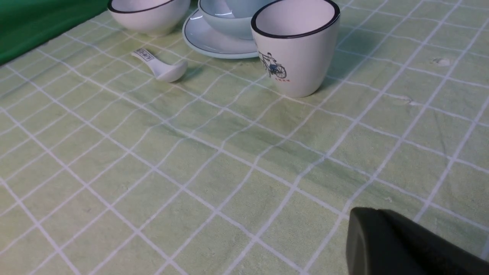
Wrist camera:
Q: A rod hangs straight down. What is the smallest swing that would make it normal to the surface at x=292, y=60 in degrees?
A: About 82°
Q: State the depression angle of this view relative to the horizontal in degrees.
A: About 44°
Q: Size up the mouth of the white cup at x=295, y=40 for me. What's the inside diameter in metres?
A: About 0.067 metres
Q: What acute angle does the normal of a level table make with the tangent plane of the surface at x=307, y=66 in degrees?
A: About 12°
